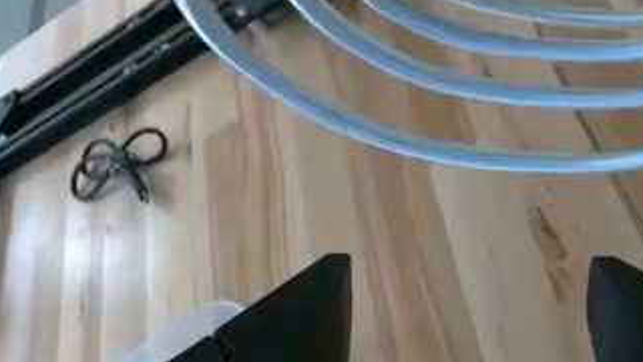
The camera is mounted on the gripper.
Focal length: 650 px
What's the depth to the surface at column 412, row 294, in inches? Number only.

13.8

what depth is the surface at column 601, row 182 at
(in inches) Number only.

12.3

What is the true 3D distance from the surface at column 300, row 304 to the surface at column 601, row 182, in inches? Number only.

10.6

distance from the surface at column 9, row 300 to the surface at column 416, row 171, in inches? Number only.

14.7

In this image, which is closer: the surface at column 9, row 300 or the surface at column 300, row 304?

surface at column 300, row 304

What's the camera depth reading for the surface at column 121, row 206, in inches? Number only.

21.1

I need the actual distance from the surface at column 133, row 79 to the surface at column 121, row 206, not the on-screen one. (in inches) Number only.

4.6

